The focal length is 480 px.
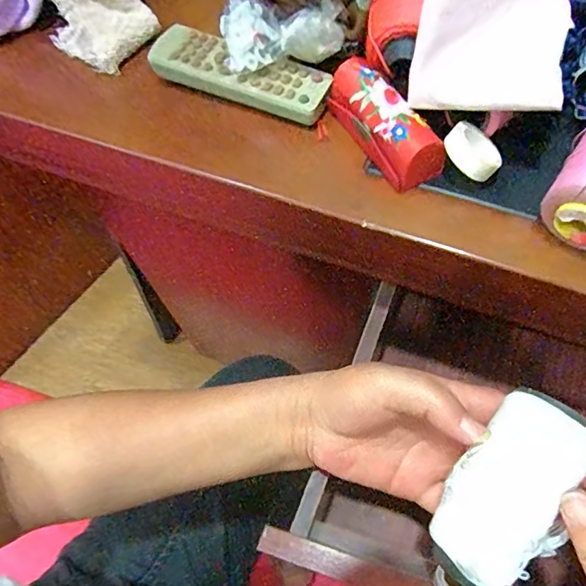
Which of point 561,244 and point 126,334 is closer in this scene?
point 561,244

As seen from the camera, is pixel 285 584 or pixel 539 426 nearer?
pixel 539 426

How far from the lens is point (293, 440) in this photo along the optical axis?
0.29 metres

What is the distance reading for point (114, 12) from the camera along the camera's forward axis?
386mm

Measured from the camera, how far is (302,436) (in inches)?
11.37

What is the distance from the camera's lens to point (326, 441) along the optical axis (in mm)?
283

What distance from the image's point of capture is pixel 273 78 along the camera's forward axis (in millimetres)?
335

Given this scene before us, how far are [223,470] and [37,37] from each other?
0.34 meters

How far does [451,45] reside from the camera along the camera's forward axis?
278 millimetres

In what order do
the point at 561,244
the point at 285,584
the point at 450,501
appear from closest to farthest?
the point at 450,501, the point at 561,244, the point at 285,584

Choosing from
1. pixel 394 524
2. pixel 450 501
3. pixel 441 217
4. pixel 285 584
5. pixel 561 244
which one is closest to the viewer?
pixel 450 501

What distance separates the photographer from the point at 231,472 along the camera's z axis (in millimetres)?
314

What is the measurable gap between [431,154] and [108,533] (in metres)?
0.48

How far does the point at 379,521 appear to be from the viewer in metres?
0.36

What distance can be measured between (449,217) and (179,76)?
204 millimetres

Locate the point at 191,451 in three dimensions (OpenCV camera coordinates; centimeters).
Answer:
(-6.1, 10.1, 30.6)

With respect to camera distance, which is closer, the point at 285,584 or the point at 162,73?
the point at 162,73

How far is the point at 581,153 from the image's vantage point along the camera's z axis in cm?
24.8

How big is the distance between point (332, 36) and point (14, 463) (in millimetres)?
329

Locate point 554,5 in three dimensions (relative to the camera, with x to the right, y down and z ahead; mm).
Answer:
(148, -160, 269)

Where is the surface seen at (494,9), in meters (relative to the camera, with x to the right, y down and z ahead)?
(0.114, -0.156, 0.272)

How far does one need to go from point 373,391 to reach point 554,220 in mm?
140

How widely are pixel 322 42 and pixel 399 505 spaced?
341mm
